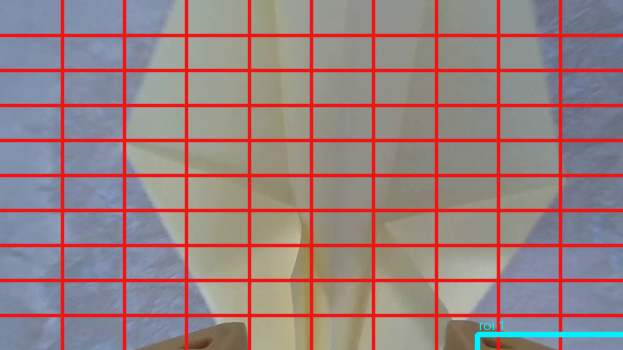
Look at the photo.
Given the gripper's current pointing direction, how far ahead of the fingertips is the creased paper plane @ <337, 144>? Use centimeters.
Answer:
Around 7.0 centimetres forward.
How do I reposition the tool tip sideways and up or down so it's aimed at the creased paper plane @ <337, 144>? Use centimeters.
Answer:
Translate 0.4 centimetres to the left and 1.8 centimetres up.
